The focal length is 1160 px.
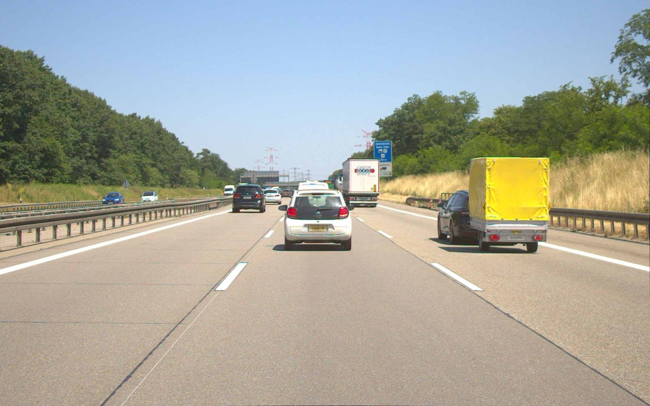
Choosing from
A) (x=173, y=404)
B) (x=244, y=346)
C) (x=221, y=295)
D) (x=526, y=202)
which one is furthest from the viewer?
(x=526, y=202)

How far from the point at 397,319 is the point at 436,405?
5468 millimetres

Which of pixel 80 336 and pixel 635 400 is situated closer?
pixel 635 400

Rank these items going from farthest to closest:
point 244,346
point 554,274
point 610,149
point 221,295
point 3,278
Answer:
1. point 610,149
2. point 554,274
3. point 3,278
4. point 221,295
5. point 244,346

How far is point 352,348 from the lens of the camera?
11098mm

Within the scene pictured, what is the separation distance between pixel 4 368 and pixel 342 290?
8.36 metres

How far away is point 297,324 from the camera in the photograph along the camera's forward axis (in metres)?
13.0

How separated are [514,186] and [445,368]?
16204 millimetres

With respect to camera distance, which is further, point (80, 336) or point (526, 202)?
point (526, 202)

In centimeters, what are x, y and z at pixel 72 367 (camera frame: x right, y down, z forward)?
(-214, 143, 992)

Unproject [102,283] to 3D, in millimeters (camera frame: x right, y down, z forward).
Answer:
(-3475, 1320, 18304)

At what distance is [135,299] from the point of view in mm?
15748

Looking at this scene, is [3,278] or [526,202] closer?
[3,278]

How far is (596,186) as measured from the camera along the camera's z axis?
55.7m

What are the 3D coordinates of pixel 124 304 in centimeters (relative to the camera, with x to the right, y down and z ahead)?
(-256, 135, 1496)

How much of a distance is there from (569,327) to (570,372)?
318cm

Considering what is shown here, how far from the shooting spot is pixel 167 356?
10513 millimetres

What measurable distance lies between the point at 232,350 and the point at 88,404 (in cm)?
297

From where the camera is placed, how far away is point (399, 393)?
8706 mm

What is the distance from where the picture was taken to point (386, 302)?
50.8 ft

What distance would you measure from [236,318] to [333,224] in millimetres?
12455

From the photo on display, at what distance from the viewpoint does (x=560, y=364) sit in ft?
33.4

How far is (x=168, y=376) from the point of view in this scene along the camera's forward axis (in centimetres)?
950
